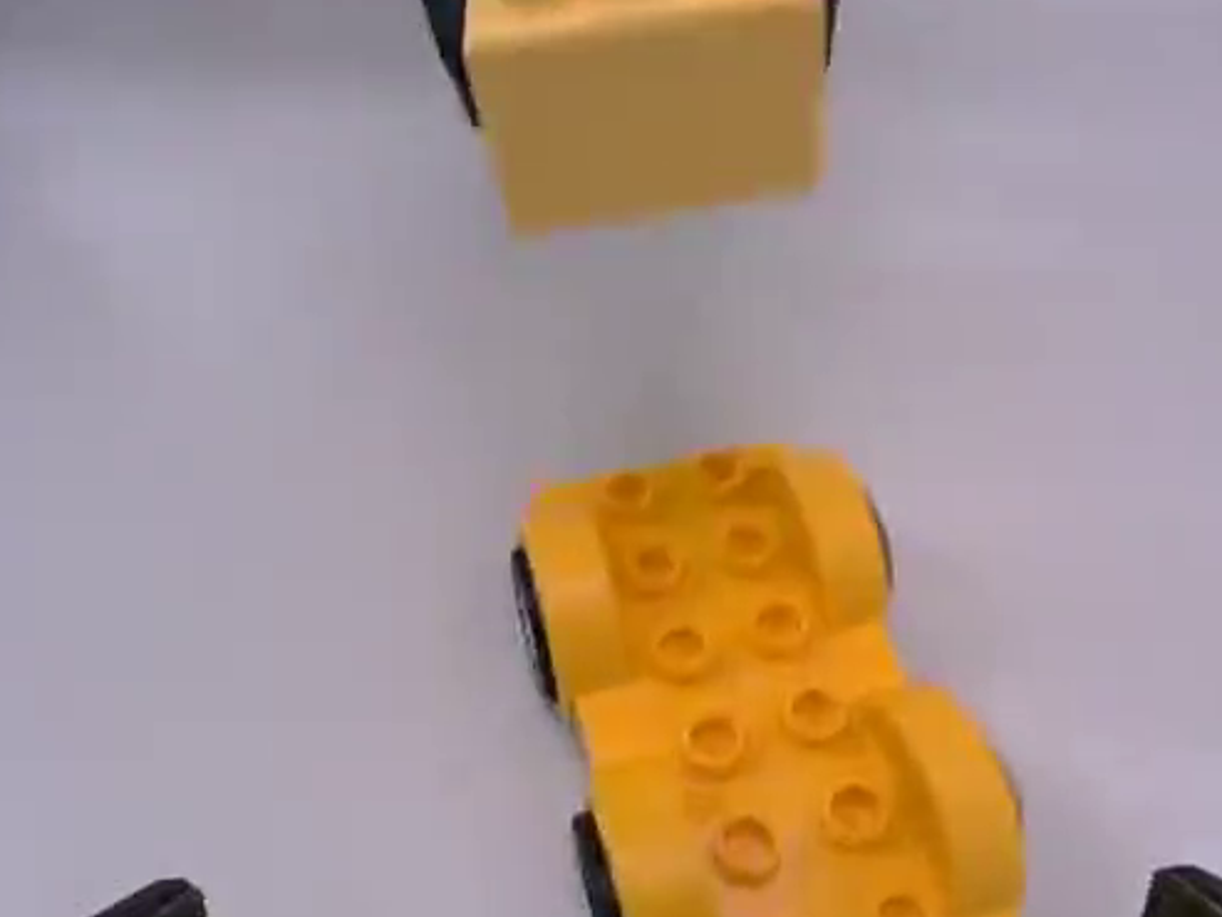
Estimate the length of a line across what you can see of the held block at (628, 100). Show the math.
Real span ≈ 3.1 cm
Opposite edges: (477, 100), (821, 100)
Apparent span = 821 - 477 = 344 px
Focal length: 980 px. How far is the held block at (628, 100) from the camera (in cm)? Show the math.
Depth = focal length × real span / apparent span = 980 × 3.1 / 344 = 8.8 cm
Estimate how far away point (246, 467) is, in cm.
19.9
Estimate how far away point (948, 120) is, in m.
0.27
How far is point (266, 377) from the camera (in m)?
0.21
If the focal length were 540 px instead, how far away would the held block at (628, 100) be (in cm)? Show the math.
Depth = focal length × real span / apparent span = 540 × 3.1 / 344 = 4.9 cm
